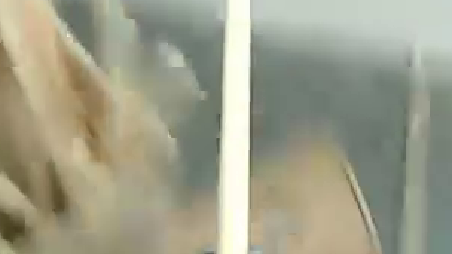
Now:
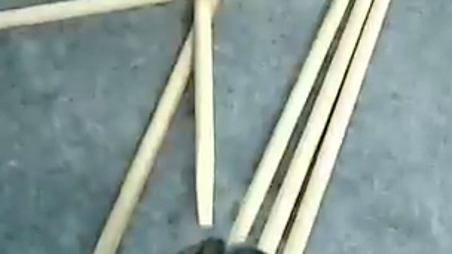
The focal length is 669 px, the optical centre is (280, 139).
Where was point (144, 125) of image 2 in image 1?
out of view
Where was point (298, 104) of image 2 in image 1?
out of view
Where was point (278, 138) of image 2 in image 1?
out of view
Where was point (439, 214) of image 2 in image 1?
out of view
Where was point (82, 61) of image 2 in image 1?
out of view
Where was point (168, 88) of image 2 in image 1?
out of view
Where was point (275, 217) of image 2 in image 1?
out of view
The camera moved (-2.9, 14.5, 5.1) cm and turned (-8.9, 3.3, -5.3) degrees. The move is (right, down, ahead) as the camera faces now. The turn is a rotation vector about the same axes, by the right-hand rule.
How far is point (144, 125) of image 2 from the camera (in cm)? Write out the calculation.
Match in image 1: out of view, so can't triangulate
Estimated depth ~ 20.7 cm
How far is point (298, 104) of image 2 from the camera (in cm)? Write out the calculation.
Match in image 1: out of view, so can't triangulate
Estimated depth ~ 21.6 cm
